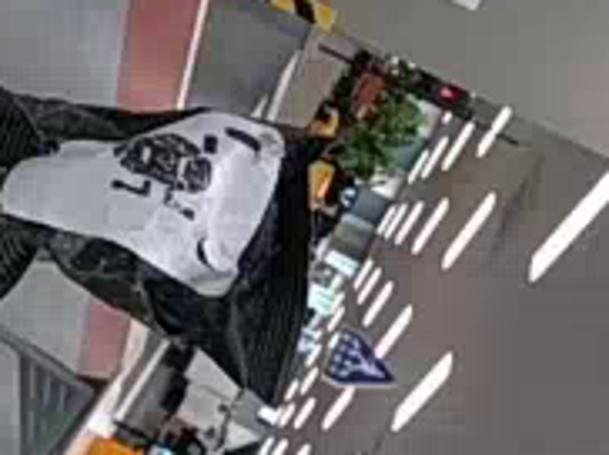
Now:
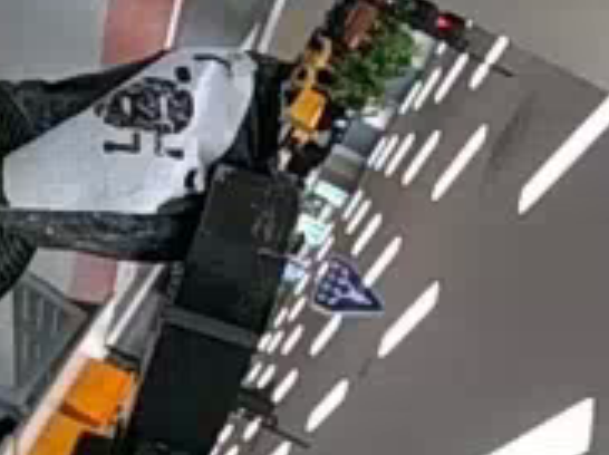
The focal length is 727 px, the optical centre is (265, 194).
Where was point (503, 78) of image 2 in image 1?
[509, 146]
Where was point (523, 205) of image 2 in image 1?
[535, 273]
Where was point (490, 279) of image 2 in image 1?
[504, 349]
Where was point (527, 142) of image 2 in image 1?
[536, 209]
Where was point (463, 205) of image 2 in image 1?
[474, 273]
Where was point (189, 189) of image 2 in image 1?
moved
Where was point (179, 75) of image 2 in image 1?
moved
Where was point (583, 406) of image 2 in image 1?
out of view
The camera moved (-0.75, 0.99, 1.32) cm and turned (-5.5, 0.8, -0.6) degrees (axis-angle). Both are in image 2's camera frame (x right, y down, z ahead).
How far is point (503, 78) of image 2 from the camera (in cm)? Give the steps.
Same point in image 1: (509, 146)
Lens distortion: small
Without the rotation = (509, 146) rotated by (5.5, -0.8, 0.6) degrees = (501, 78)
Shift in x = 501 − 503 = -2 px, too small to triangulate
Depth by eye ≈ 675.9 cm
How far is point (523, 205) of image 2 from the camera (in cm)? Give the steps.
Same point in image 1: (535, 273)
Lens distortion: small
Without the rotation = (535, 273) rotated by (5.5, -0.8, 0.6) degrees = (521, 205)
Shift in x = 521 − 523 = -2 px, too small to triangulate
Depth by eye ≈ 501.5 cm
